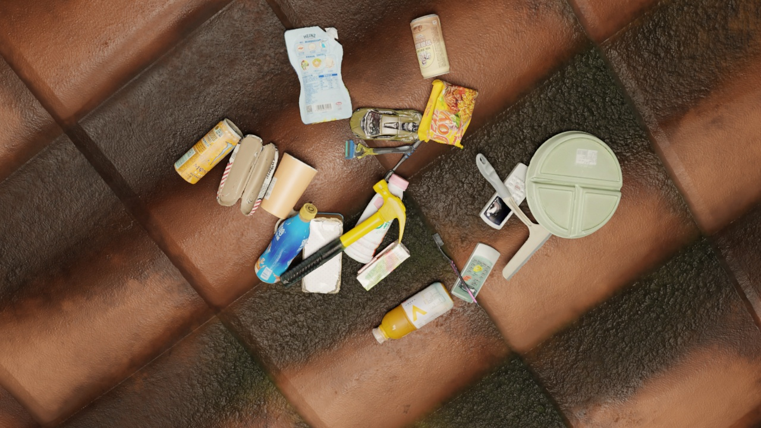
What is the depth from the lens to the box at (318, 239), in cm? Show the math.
Edge pixels: (323, 213), (320, 293)
Actual span parallel to the image plane: about 17.3 cm
Span in the image = sqrt((323 - 320)^2 + (293 - 213)^2) = 80 px
Focal length: about 550 px
Depth = focal length * actual span / span in the image = 550 * 17.3 / 80 = 118.9 cm
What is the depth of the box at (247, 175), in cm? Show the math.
Edge pixels: (256, 135), (226, 206)
Actual span parallel to the image plane: about 15.9 cm
Span in the image = sqrt((256 - 226)^2 + (206 - 135)^2) = 77 px
Depth = focal length * actual span / span in the image = 550 * 15.9 / 77 = 113.6 cm
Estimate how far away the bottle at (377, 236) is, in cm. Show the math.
Edge pixels: (399, 176), (354, 260)
Actual span parallel to the image plane: about 20.3 cm
Span in the image = sqrt((399 - 354)^2 + (260 - 176)^2) = 95 px
Depth = focal length * actual span / span in the image = 550 * 20.3 / 95 = 117.5 cm
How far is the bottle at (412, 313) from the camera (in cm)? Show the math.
Edge pixels: (374, 336), (448, 292)
Actual span parallel to the image plane: about 19.1 cm
Span in the image = sqrt((448 - 374)^2 + (336 - 292)^2) = 86 px
Depth = focal length * actual span / span in the image = 550 * 19.1 / 86 = 122.2 cm
